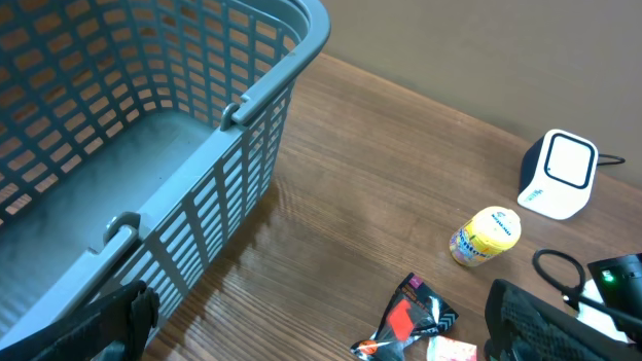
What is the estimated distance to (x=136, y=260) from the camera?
0.711ft

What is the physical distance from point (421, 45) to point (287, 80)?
0.481 meters

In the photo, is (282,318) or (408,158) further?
(408,158)

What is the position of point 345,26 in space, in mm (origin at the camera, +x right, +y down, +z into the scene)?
(49, -314, 676)

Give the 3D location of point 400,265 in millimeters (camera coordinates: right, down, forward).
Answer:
(115, 123, 482)

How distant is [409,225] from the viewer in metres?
0.521

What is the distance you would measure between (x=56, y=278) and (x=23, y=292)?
0.033 m

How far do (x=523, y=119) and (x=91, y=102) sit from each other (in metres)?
0.732

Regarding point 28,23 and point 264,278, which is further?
point 264,278

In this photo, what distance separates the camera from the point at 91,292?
15.6 centimetres

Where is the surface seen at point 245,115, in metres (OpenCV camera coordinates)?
(-0.050, -0.043, 0.219)

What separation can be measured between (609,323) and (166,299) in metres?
0.444

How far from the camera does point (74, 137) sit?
0.422m

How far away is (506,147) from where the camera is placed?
2.113 ft

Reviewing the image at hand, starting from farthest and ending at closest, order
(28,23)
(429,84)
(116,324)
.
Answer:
(429,84), (28,23), (116,324)

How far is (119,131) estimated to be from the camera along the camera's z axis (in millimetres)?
483

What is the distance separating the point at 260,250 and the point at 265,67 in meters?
0.243

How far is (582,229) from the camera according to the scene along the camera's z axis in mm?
561

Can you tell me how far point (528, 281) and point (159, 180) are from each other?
55.8 cm

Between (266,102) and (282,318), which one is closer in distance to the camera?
(266,102)

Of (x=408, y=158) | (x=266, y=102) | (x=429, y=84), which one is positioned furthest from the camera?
(x=429, y=84)

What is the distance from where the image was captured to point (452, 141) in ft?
2.080

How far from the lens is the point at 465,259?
0.479 metres
